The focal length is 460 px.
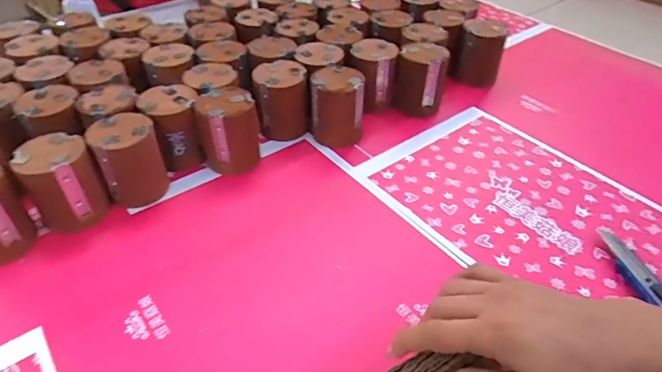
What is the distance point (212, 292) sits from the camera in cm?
51.2

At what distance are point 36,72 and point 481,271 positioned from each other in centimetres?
66.1

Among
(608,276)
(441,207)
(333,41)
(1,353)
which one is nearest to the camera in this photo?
(1,353)

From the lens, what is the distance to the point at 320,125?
0.687m

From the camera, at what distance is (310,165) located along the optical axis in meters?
0.673

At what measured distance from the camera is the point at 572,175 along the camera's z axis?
0.641 meters

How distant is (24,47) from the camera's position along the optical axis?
719mm

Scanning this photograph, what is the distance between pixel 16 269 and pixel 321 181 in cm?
38.5

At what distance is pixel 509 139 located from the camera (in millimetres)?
711

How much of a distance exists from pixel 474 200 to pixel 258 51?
15.63 inches

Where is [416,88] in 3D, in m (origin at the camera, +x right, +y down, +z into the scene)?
(0.138, -0.157, 0.736)

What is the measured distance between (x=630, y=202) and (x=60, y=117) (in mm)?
759

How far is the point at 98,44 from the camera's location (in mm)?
727

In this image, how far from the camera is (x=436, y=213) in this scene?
0.596 meters

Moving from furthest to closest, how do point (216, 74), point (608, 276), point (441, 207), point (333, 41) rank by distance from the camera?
point (333, 41) → point (216, 74) → point (441, 207) → point (608, 276)

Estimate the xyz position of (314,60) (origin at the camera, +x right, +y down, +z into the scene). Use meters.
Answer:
(-0.026, -0.193, 0.701)

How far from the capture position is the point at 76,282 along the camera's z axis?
50.9cm

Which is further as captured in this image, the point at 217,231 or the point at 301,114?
the point at 301,114

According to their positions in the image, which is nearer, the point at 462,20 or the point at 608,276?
the point at 608,276

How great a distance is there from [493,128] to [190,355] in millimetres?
554

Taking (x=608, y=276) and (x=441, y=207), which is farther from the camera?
(x=441, y=207)

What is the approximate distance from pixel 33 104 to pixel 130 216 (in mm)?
196

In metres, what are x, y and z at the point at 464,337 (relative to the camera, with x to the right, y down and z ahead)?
(0.091, 0.104, 0.312)
